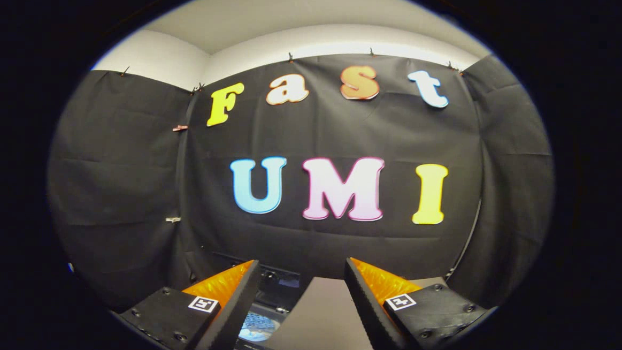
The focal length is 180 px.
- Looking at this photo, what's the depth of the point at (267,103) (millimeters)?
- 874 mm
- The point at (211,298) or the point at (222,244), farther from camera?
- the point at (222,244)
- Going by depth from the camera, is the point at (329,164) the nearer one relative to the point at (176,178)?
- yes
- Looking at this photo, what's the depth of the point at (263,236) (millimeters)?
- 810 mm
